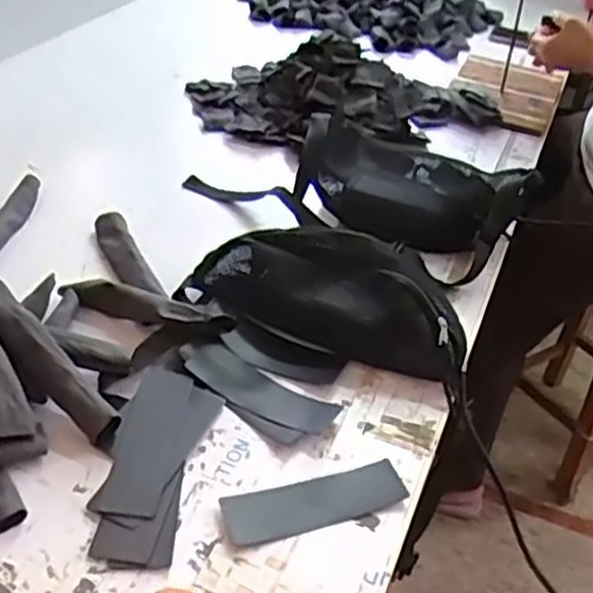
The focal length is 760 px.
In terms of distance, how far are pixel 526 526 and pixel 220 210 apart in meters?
1.010

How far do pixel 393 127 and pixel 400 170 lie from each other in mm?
133

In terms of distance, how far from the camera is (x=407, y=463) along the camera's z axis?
2.142 feet

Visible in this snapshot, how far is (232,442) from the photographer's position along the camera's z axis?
0.655m

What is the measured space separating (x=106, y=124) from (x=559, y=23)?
28.48 inches

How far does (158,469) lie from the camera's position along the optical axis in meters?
0.627

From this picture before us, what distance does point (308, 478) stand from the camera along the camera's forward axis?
632 mm

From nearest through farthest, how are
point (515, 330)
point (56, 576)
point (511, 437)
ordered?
1. point (56, 576)
2. point (515, 330)
3. point (511, 437)

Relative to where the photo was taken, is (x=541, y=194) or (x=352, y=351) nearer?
(x=352, y=351)

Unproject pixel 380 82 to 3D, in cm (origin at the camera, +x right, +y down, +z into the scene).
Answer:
(12.5, -31.7, 111.7)

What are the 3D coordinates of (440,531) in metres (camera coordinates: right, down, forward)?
(0.292, 0.474, 1.531)

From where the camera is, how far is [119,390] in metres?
0.680

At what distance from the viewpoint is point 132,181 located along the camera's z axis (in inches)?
42.29

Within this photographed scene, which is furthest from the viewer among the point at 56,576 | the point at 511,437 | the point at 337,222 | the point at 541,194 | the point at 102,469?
the point at 511,437

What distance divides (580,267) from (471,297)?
441 mm

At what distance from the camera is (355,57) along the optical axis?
3.772 ft

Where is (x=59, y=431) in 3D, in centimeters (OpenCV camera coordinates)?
(-19.8, 11.3, 64.0)

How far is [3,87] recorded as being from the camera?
1152mm

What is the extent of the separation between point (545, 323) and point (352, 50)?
629 millimetres

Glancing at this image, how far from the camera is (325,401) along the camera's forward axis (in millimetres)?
704

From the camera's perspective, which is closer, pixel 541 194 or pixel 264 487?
pixel 264 487

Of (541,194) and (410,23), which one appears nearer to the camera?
(541,194)

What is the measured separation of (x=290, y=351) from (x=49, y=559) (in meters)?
0.294
